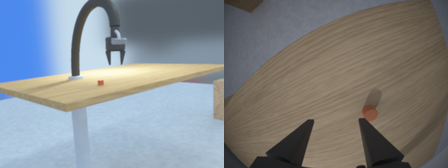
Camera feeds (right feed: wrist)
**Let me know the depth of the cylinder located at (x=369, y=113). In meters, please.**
about 0.182m

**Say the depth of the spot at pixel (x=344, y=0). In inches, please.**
about 31.4in

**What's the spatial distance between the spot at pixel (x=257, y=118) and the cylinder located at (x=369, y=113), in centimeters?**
about 30.2cm

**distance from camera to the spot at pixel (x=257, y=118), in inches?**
about 8.7in

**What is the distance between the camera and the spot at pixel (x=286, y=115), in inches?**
about 8.4in

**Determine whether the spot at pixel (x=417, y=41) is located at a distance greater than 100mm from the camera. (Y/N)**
Y

